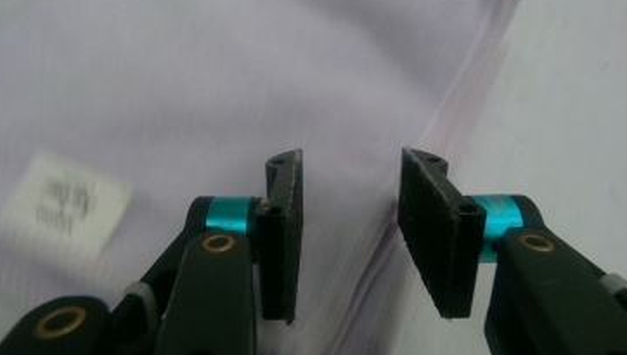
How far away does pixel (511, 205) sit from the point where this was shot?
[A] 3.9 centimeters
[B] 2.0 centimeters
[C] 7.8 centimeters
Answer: C
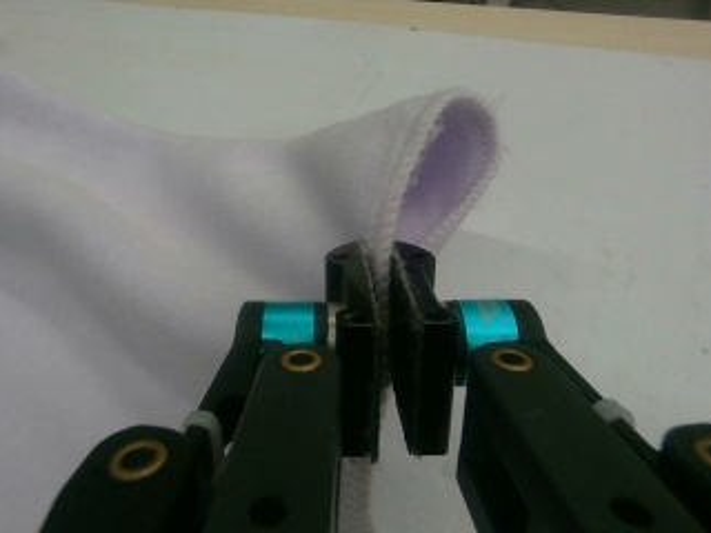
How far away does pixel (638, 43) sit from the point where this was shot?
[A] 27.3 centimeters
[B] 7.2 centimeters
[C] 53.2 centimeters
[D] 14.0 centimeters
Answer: A
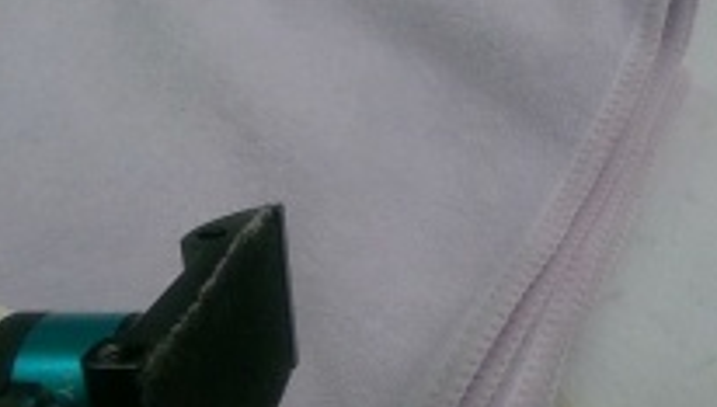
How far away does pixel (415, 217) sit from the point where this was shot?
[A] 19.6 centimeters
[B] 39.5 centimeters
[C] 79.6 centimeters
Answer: A
